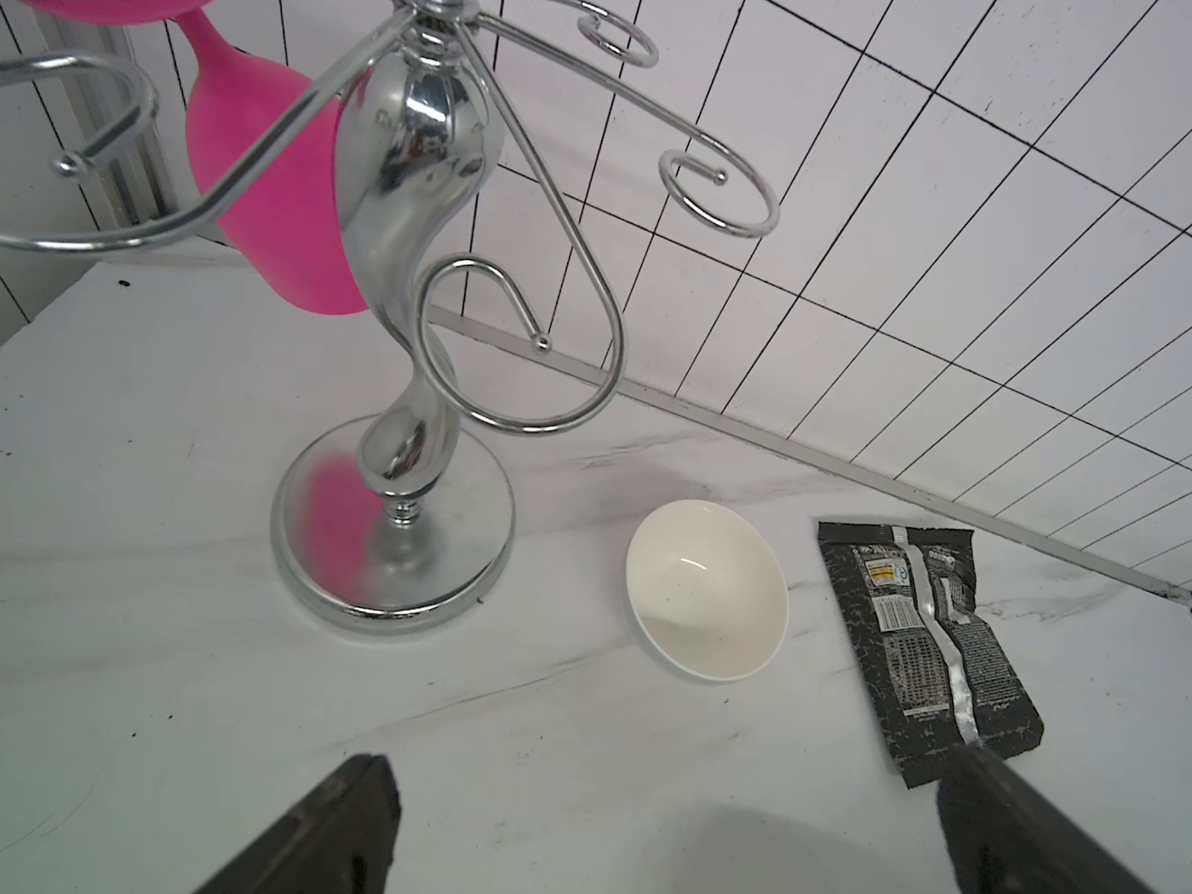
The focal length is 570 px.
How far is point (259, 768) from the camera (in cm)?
30.2
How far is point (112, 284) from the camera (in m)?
0.412
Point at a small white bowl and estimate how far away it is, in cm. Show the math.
Pixel: (705, 582)
Endpoints: (637, 624), (774, 556)
Apparent size = √((774 - 637)² + (624 - 556)²) = 153 px
Physical size ≈ 10.9 cm
Depth = focal length × physical size / apparent size = 570 × 10.9 / 153 = 40.6 cm
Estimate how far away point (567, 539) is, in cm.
43.6
